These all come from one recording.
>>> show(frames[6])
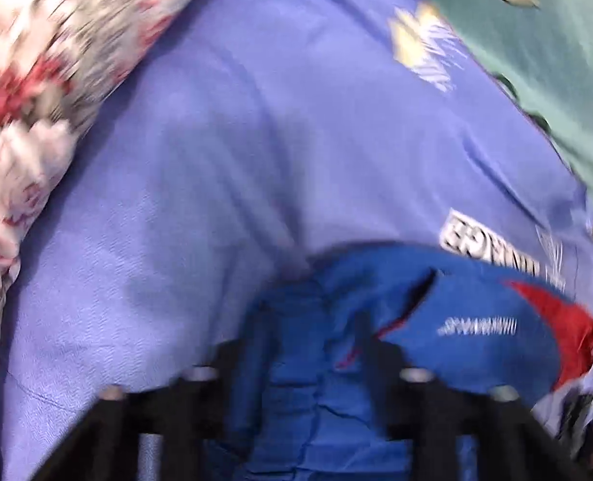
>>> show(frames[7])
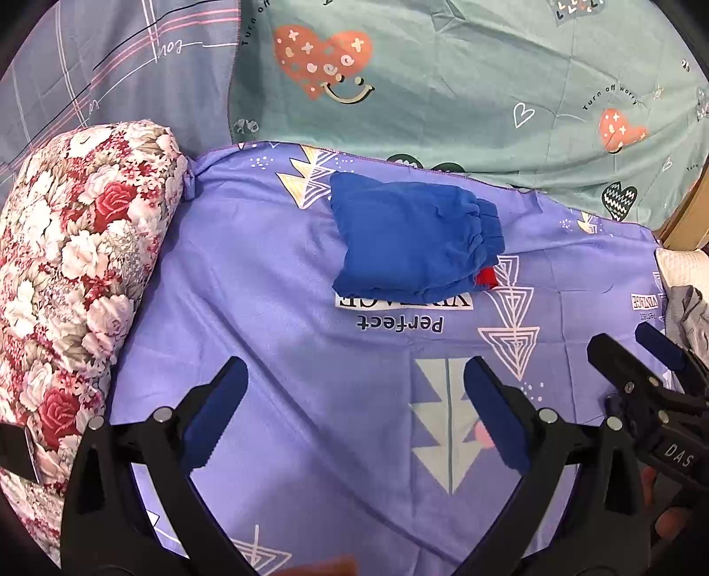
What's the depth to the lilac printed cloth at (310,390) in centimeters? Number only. 28.2
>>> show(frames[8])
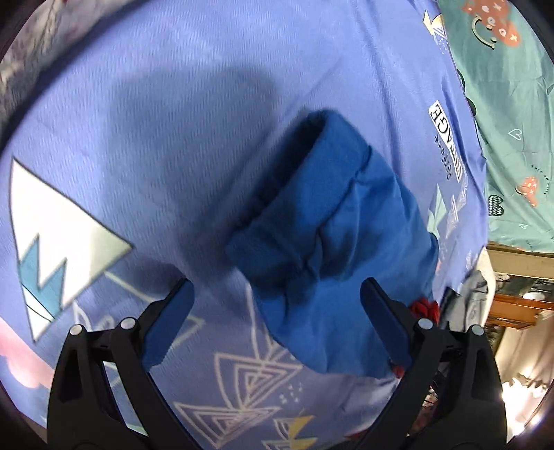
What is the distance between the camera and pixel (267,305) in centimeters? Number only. 10.6
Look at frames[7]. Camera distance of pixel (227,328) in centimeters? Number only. 29.8
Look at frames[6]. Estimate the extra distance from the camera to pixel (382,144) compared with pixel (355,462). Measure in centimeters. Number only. 6.8
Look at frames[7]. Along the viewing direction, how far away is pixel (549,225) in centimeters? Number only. 38.3
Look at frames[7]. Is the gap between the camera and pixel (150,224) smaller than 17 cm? No
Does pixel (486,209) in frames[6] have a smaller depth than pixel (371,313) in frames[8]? No
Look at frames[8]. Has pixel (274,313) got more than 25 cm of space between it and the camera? No
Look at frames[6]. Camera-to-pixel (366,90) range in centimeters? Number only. 22.7
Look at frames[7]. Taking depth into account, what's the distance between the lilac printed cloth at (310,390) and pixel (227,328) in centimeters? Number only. 12.1
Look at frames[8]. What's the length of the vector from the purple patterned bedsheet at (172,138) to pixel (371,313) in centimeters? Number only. 13.6
